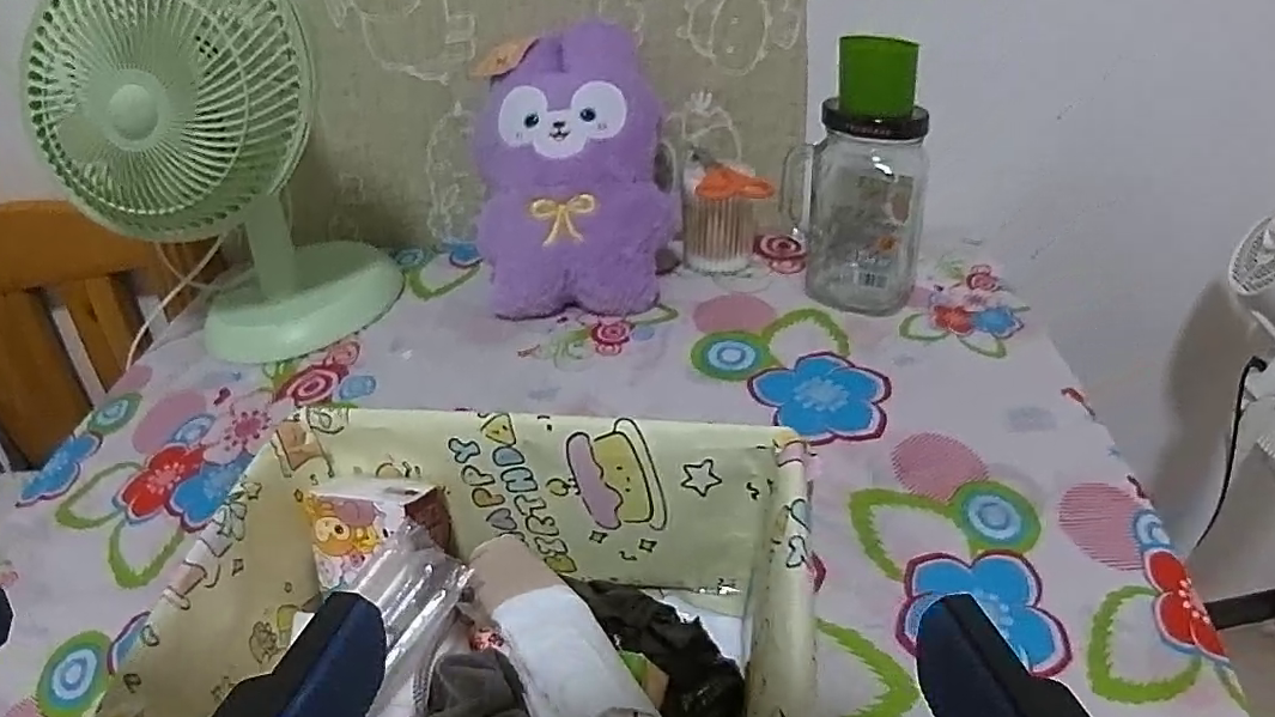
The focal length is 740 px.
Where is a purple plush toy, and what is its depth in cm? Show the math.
Location: (571, 228)
Edge pixels: (481, 172), (654, 165)
Apparent size = √((654 − 481)² + (172 − 165)²) = 173 px
True size ≈ 12.3 cm
Depth = focal length × true size / apparent size = 740 × 12.3 / 173 = 52.6 cm
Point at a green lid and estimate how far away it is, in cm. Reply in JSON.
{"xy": [878, 65], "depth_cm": 40.7}
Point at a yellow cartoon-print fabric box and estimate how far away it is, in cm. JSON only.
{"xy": [657, 503], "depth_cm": 26.3}
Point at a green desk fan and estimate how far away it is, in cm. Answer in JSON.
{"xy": [165, 54], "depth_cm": 31.9}
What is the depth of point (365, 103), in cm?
55.9
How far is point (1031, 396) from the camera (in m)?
0.414
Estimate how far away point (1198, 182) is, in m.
0.550
